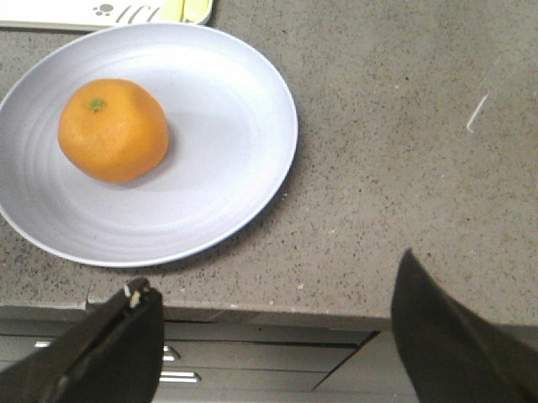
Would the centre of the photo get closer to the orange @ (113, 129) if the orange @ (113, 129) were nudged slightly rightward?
yes
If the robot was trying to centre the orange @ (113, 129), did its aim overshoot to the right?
yes
